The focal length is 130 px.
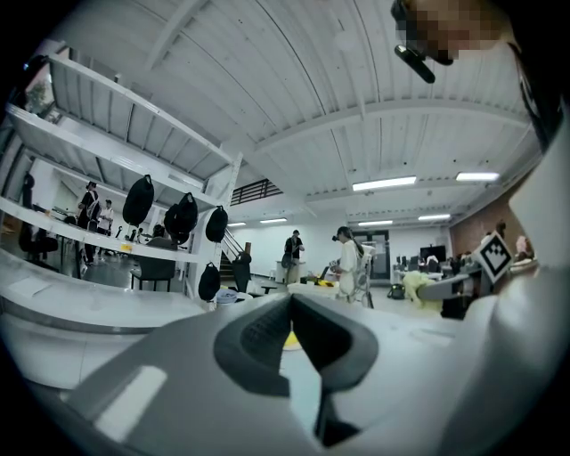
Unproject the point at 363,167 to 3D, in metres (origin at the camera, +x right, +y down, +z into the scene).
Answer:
(1.603, -1.299, 2.541)

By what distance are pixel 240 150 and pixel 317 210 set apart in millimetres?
3433

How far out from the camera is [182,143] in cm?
83.8

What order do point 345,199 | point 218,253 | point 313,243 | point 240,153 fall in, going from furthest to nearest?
point 313,243 → point 345,199 → point 240,153 → point 218,253

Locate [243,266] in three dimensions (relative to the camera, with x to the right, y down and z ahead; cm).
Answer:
(-63.8, 54.1, 176.8)

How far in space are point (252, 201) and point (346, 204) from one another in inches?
130.08

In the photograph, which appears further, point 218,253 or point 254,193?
point 254,193

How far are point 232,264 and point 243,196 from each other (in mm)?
4054

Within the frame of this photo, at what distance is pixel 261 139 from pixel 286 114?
0.650 metres

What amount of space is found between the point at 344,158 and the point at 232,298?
9.456 feet

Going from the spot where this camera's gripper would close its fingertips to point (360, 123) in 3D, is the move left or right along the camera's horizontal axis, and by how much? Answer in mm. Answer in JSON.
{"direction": "right", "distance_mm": 1048}

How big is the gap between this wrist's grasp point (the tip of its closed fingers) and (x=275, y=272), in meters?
4.959

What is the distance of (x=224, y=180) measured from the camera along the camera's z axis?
142.6cm

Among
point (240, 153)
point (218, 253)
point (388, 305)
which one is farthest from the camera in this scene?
point (388, 305)

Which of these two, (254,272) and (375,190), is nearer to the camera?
(375,190)

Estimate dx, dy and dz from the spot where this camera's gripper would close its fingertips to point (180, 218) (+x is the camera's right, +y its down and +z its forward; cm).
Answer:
(-66.6, -10.9, 56.7)

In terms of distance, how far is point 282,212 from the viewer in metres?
5.234

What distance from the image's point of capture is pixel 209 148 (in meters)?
0.904

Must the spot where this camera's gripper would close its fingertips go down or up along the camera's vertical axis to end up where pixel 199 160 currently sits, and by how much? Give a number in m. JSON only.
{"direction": "up", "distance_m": 0.704}

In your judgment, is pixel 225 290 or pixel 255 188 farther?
pixel 255 188

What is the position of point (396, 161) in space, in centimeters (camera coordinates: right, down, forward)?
(220.6, -136.8, 215.9)

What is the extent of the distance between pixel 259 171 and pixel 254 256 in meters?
3.730

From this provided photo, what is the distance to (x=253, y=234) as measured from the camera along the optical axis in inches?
218.58

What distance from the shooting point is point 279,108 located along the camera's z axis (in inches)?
59.01

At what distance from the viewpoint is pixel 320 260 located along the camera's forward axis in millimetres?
4410

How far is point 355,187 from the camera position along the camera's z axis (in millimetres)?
2543

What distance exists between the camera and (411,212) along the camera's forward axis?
13.271 ft
